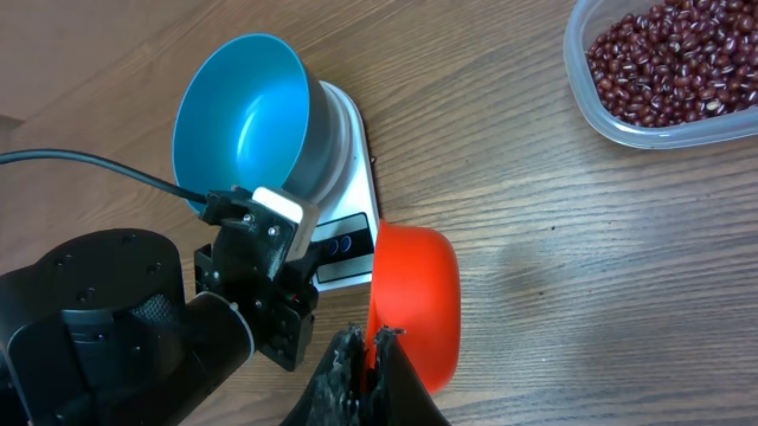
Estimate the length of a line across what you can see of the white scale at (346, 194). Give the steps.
Actual size ~ 19.0 cm
Edge pixels: (345, 92), (345, 286)
Size in the image = 286 - 92 = 194 px
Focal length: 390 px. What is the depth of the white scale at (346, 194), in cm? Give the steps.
Distance from the camera = focal length * actual size / size in the image = 390 * 19.0 / 194 = 38.2 cm
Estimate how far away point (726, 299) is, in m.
0.243
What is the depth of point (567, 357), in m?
0.281
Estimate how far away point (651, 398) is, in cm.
25.4
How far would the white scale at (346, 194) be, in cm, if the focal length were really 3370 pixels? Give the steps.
Distance from the camera = focal length * actual size / size in the image = 3370 * 19.0 / 194 = 330.1 cm
